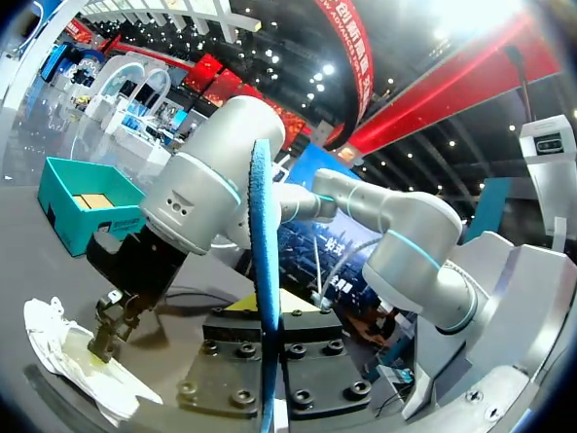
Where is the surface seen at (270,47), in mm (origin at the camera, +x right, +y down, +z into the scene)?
(-462, -4946, 4504)

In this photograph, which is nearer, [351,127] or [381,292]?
[381,292]

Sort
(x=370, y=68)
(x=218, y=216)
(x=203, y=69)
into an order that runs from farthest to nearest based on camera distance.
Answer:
(x=203, y=69) > (x=370, y=68) > (x=218, y=216)

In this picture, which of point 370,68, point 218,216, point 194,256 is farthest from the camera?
point 370,68

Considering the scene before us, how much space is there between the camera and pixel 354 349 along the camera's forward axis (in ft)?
7.72

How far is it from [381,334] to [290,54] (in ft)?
23.26

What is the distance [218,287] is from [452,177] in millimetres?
7405

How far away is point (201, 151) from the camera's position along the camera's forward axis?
0.609 ft

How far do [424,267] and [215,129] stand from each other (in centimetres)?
33.3

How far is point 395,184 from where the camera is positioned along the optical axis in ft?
25.23

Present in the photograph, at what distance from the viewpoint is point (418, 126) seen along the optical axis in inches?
146.74

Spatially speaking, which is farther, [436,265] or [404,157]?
[404,157]

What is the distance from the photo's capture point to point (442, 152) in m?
4.71

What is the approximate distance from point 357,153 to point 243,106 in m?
7.10

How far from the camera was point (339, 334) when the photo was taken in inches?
2.84

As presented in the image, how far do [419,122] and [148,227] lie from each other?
5111 millimetres

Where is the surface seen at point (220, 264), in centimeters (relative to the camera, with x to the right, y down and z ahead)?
(-32.0, 22.5, 91.7)

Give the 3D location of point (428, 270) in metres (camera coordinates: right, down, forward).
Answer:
(0.213, 0.081, 0.253)

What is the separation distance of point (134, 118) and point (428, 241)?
5.82 meters

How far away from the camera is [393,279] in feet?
0.89

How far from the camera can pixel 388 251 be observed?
0.29 metres

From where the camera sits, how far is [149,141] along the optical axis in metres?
4.06
